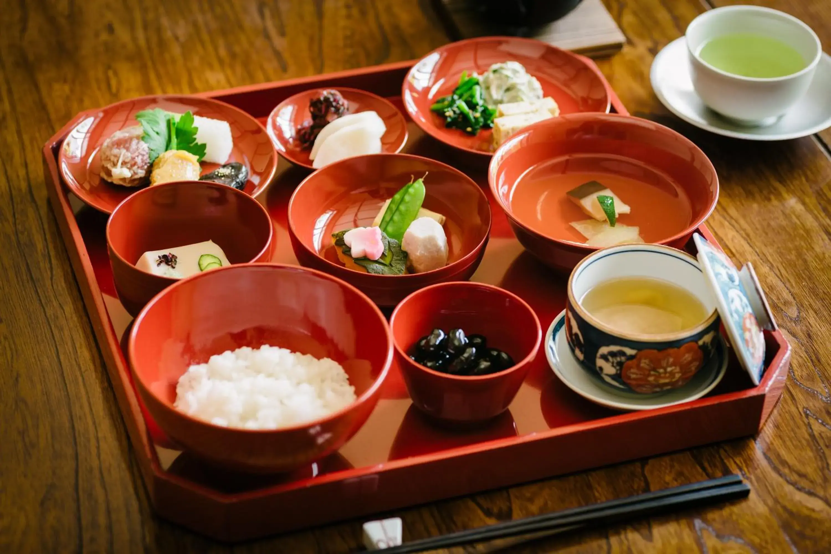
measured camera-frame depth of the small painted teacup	677 mm
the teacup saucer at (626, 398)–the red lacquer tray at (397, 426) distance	119 mm
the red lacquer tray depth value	707 mm
